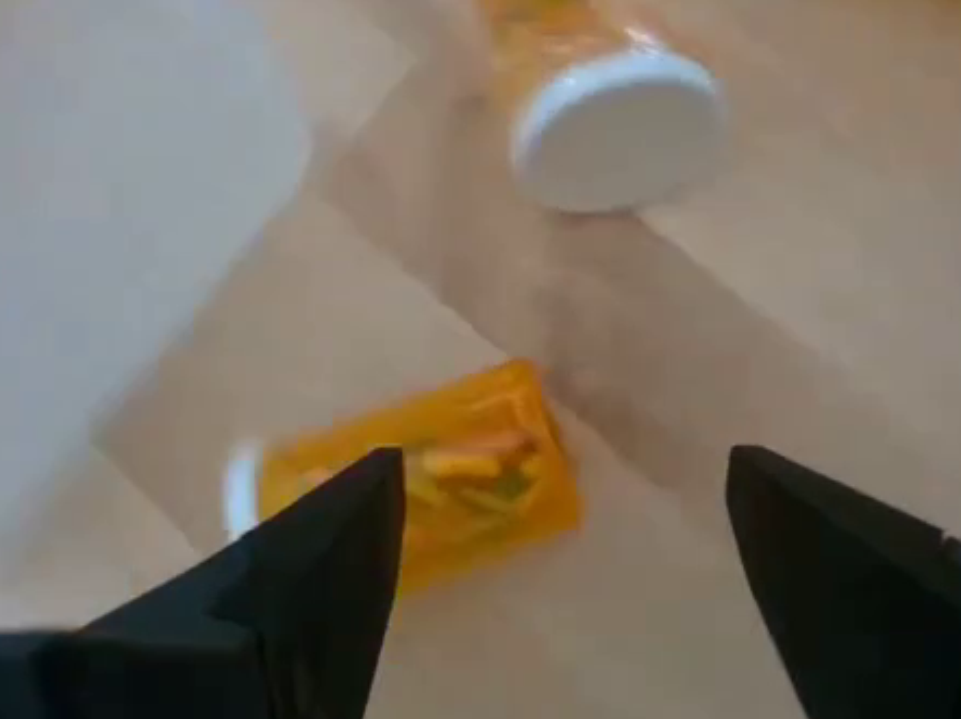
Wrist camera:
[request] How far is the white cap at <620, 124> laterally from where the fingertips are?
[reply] 0.5 in right.
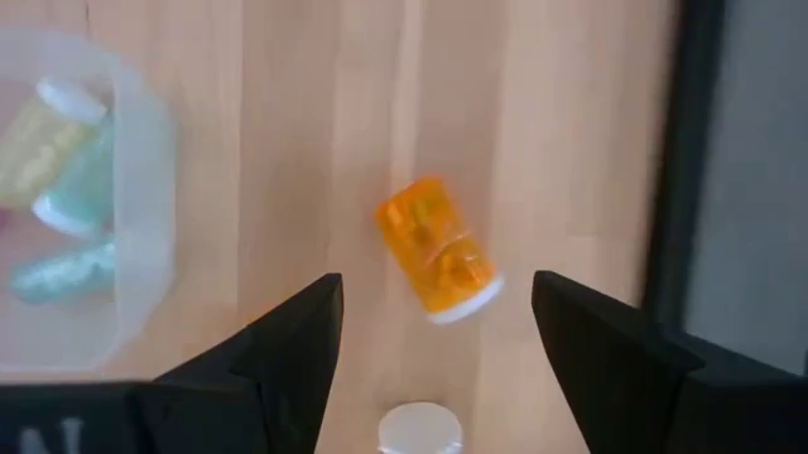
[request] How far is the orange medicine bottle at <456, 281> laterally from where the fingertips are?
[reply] 0.6 in right.
